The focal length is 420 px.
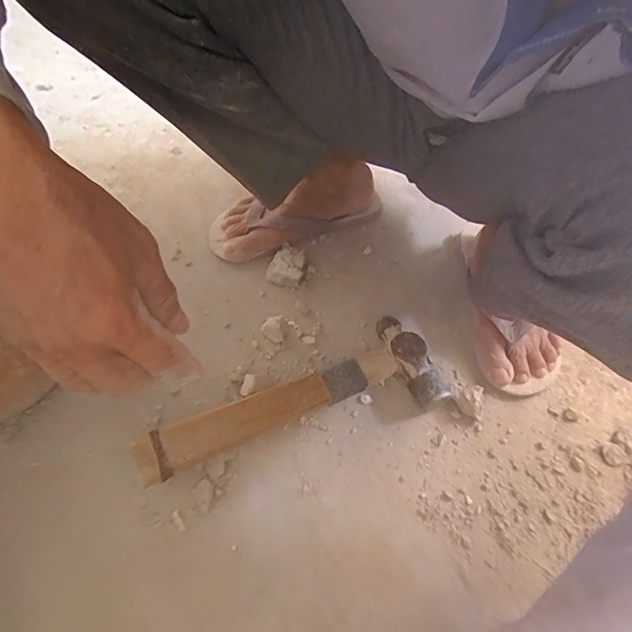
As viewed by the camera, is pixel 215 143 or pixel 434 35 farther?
pixel 215 143

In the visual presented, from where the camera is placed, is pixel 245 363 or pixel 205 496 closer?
pixel 205 496

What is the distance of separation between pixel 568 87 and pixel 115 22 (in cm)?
27.8

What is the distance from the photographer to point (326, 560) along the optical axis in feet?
1.15

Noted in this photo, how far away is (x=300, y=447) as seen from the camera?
0.40 meters

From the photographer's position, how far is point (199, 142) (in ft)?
1.26

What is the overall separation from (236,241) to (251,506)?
1.011ft

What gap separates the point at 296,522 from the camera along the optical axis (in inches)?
14.30

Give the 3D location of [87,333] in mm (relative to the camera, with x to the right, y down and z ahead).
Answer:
(-106, 8, 192)

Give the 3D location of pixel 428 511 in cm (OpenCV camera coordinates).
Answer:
(10.1, 17.5, 37.3)

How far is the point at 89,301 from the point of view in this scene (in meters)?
0.19

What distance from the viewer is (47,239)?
17.8 cm

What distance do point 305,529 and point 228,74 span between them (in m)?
0.38

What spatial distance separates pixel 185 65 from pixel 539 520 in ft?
1.56

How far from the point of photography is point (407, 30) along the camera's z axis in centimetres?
24.3

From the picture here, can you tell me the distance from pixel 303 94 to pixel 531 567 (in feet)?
1.47

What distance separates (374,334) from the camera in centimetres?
48.0

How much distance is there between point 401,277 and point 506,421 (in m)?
0.21

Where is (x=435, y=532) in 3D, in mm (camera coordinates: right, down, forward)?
(105, 191, 366)

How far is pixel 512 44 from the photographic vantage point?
226mm

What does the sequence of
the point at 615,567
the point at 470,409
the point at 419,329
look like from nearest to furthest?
the point at 615,567, the point at 470,409, the point at 419,329

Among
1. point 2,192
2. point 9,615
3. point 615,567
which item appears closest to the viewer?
point 2,192

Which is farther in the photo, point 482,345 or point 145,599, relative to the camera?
point 482,345
